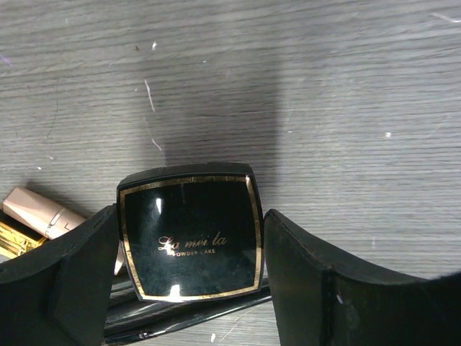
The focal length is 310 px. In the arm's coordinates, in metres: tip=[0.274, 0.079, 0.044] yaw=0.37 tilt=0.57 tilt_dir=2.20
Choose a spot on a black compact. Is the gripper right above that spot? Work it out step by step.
Black compact: at (189, 205)
Spot straight below the gripper: (190, 214)
Offset right in the picture ≈ 0.002 m
Offset up in the picture ≈ 0.011 m
Picture right, in the arm's axes = (cos(yaw), sin(yaw)) = (cos(0.37), sin(0.37)) = (0.932, 0.362)
Picture up, in the arm's axes = (-sin(yaw), cos(yaw)) = (-0.362, 0.932)
Move = offset right × picture right + offset up × picture up = 0.002 × (0.932, 0.362) + 0.011 × (-0.362, 0.932) = (-0.002, 0.011) m
New position = tip + move = (0.274, 0.079) + (-0.002, 0.011) = (0.272, 0.090) m
Length of the move = √((-0.002)² + 0.011²) = 0.011 m
Lined up (within 0.02 m)? 0.011 < 0.02, so yes
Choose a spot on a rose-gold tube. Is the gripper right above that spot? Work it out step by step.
Rose-gold tube: at (28, 207)
Spot straight below the gripper: (190, 214)
Offset right in the picture ≈ -0.100 m
Offset up in the picture ≈ -0.012 m, after correcting for the viewing angle (in raw pixels, the point is above the landing spot)
Picture right, in the arm's axes = (cos(yaw), sin(yaw)) = (cos(0.37), sin(0.37)) = (0.932, 0.362)
Picture up, in the arm's axes = (-sin(yaw), cos(yaw)) = (-0.362, 0.932)
Move = offset right × picture right + offset up × picture up = -0.100 × (0.932, 0.362) + (-0.012) × (-0.362, 0.932) = (-0.089, -0.047) m
New position = tip + move = (0.274, 0.079) + (-0.089, -0.047) = (0.185, 0.032) m
Length of the move = √((-0.089)² + (-0.047)²) = 0.101 m
Lined up (within 0.02 m)? 0.101 ≥ 0.02, so no
